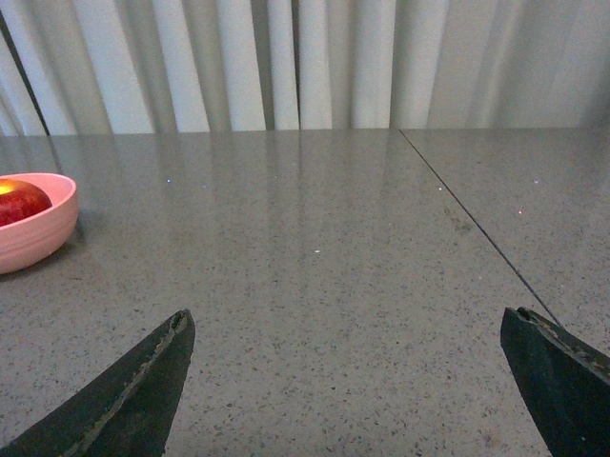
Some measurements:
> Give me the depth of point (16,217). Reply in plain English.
That's 32.5 cm.
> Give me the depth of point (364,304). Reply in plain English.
That's 29.7 cm.
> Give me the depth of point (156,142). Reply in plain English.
That's 69.2 cm.
